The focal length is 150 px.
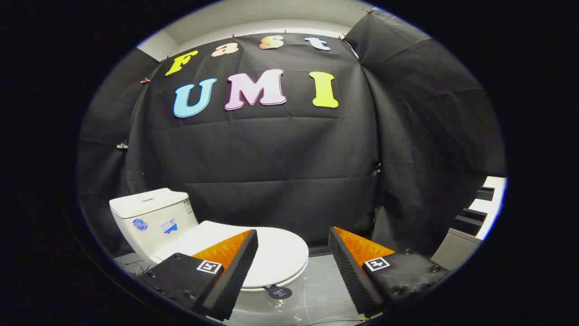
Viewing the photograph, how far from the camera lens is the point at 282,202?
75.9 centimetres

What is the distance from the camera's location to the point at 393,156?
0.676 metres

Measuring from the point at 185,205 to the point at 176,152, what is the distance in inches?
19.34

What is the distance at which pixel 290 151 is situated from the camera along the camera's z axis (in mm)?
761

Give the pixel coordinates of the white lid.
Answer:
(276, 255)

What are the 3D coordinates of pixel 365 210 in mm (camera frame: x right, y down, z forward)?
(455, 303, 828)

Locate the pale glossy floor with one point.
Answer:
[324,290]

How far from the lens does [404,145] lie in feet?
2.004

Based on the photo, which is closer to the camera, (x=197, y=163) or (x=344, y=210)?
(x=197, y=163)

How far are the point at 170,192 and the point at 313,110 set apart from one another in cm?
84.9

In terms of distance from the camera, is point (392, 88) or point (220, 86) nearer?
point (392, 88)

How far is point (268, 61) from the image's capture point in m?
0.722

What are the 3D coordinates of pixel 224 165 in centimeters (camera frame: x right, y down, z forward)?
(-36.0, -2.4, 71.9)

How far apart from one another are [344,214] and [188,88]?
138.5cm

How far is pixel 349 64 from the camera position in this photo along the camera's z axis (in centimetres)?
76.5

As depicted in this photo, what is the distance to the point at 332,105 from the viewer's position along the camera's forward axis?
77.2 centimetres

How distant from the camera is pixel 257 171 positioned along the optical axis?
74.2cm

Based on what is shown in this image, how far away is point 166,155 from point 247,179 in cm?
57.5
